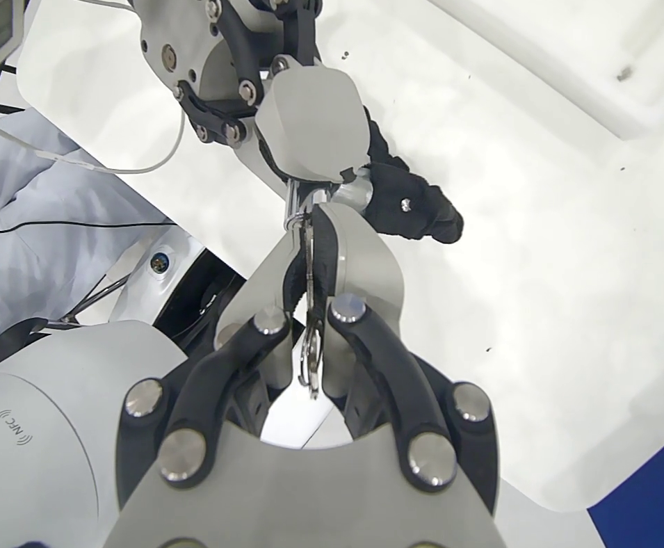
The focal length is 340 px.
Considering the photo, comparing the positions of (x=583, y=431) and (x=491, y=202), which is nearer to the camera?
(x=491, y=202)

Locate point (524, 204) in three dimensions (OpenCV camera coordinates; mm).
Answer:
(201, -72, 341)

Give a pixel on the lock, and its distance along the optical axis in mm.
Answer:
(300, 200), 135 mm

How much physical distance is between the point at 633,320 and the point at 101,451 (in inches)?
21.65

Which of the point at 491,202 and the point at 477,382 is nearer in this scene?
the point at 491,202

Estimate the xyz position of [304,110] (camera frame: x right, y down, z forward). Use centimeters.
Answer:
(-1.1, -6.2, 11.9)

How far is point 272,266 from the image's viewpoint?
4.18 inches

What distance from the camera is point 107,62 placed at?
402 millimetres

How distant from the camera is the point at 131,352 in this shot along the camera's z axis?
407 mm

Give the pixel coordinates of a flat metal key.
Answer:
[309,290]

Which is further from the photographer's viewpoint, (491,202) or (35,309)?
(35,309)

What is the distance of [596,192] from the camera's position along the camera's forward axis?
323 mm

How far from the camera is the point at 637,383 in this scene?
35.8 cm

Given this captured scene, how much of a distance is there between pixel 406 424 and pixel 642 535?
53.6 centimetres

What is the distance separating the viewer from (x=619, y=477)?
38.8 centimetres

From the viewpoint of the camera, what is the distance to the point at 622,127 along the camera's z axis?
0.930 ft

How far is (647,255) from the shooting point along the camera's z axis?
0.33m

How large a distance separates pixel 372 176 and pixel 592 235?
0.31 meters

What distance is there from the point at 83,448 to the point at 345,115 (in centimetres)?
37.2
